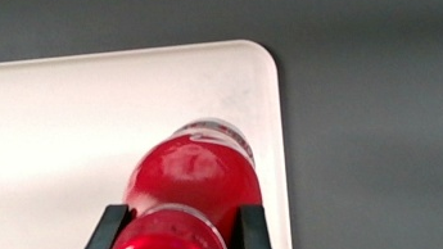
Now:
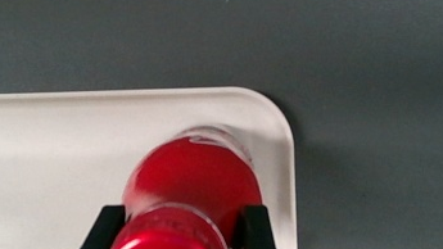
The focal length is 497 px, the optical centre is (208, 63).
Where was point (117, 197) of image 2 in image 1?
[174, 110]
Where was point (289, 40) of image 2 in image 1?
[271, 11]
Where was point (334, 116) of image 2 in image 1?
[300, 55]
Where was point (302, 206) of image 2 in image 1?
[283, 109]
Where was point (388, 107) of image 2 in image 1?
[332, 47]
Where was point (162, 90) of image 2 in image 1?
[197, 46]
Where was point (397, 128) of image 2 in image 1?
[338, 60]
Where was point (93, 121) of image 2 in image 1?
[156, 67]
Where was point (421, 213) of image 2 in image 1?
[354, 109]
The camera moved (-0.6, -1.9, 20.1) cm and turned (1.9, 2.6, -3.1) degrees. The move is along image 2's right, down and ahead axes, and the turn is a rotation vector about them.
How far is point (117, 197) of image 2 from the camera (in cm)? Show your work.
Match in image 1: (174, 110)
Lens distortion: small
Corrected for the turn = (174, 110) rotated by (-1.9, -2.6, 3.1) degrees = (148, 124)
Disparity in y = 124 − 197 = -73 px
Pixels from centre = 124 − 63 = 61 px
Depth = (focal length × move down − pixels from centre × move ahead) ÷ disparity = (497 × (-1.9) − 61 × 20.1) ÷ (-73) = (-944.3 − 1226.1) ÷ (-73) = -2170.4 ÷ (-73) = 29.7 cm
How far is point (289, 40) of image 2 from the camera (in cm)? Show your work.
Match in image 1: (271, 11)
Lens distortion: small
Corrected for the turn = (271, 11) rotated by (-1.9, -2.6, 3.1) degrees = (250, 31)
Disparity in x = 250 − 289 = -39 px
Pixels from centre = 250 − 208 = 42 px
Depth = (focal length × move right − pixels from centre × move ahead) ÷ disparity = (497 × (-0.6) − 42 × 20.1) ÷ (-39) = (-298.2 − 844.2) ÷ (-39) = -1142.4 ÷ (-39) = 29.3 cm
